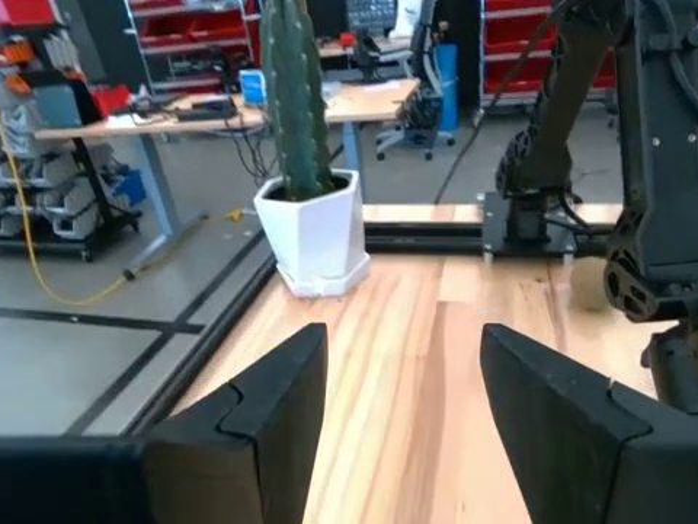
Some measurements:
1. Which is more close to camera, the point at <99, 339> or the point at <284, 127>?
the point at <284, 127>
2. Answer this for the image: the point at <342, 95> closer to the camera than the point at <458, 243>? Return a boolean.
false
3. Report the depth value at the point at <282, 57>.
52.5 cm
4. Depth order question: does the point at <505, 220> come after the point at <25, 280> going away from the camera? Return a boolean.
false
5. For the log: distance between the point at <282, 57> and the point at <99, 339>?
204.5 cm
